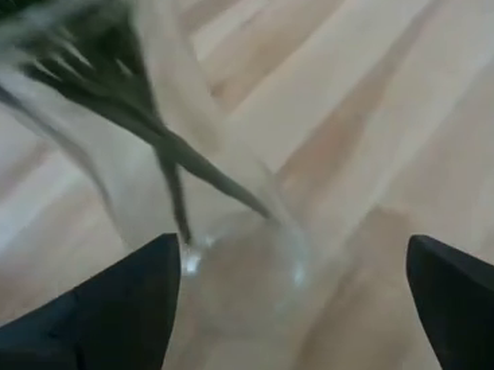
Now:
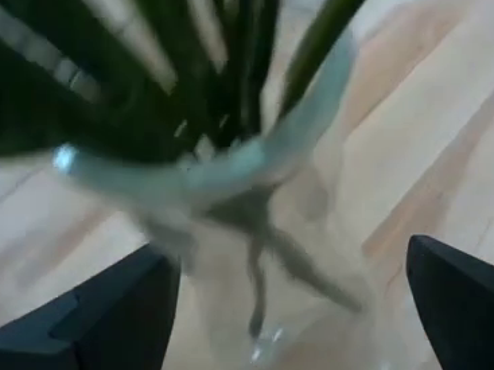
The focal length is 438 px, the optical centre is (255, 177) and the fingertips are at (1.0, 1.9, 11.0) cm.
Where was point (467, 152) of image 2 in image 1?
[387, 75]
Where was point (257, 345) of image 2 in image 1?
[191, 256]
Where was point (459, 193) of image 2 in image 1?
[376, 113]
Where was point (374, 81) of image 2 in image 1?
[309, 9]
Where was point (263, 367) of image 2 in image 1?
[195, 276]
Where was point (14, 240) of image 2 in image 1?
out of view
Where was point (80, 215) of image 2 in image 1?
[28, 150]
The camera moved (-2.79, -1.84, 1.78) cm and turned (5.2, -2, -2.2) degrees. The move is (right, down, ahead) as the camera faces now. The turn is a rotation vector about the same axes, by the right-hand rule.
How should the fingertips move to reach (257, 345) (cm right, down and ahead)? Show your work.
In image 1: (191, 256)
Lens distortion: small
Corrected for the turn = (191, 256) rotated by (-5.2, 2, 2.2) degrees = (202, 295)
Parallax in x = 202 − 257 = -55 px
Pixels from centre = 202 − 255 = -53 px
Depth = (focal length × move right − pixels from centre × move ahead) / parallax = (438 × (-2.79) − (-53) × 1.78) / (-55) = (-1222.02 − (-94.34)) / (-55) = -1127.68 / (-55) = 20.5 cm
Right of the camera = (x − centre x) × depth / focal length = (257 − 255) × 20.5 / 438 = 0.1 cm
Down from the camera = (y − centre y) × depth / focal length = (345 − 177) × 20.5 / 438 = 7.9 cm
From the fingertips = (right, down, depth) − fingertips = (0.1, 7.9, 20.5) − (1.0, 1.9, 11.0) = (-0.9, 6.0, 9.5) cm
Would closing now pinch that exact spot? no
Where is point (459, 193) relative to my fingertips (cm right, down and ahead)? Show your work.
In image 1: (376, 113)
Lens distortion: small
Corrected for the turn = (376, 113) rotated by (-5.2, 2, 2.2) degrees = (393, 158)
Parallax in x = 393 − 459 = -66 px
Pixels from centre = 393 − 255 = 138 px
Depth = (focal length × move right − pixels from centre × move ahead) / parallax = (438 × (-2.79) − 138 × 1.78) / (-66) = (-1222.02 − 245.64) / (-66) = -1467.66 / (-66) = 22.2 cm
Right of the camera = (x − centre x) × depth / focal length = (459 − 255) × 22.2 / 438 = 10.3 cm
Down from the camera = (y − centre y) × depth / focal length = (193 − 177) × 22.2 / 438 = 0.8 cm
From the fingertips = (right, down, depth) − fingertips = (10.3, 0.8, 22.2) − (1.0, 1.9, 11.0) = (9.3, -1.1, 11.2) cm
Would closing now pinch that exact spot? no
